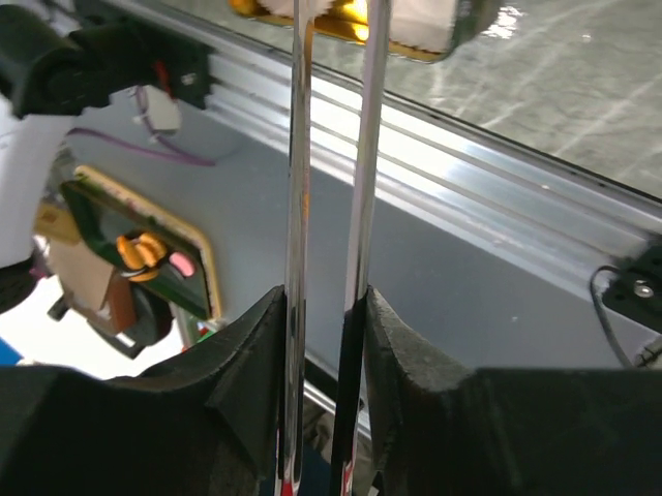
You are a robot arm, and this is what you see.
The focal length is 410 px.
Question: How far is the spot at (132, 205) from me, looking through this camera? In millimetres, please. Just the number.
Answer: 654

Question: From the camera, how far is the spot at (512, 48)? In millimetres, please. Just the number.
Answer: 257

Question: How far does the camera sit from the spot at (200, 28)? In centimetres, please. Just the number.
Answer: 38.9

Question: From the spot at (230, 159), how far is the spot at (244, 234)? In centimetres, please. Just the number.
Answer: 10.9

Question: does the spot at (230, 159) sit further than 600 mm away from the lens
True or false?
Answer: false

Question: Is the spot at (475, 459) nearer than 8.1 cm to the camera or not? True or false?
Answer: true

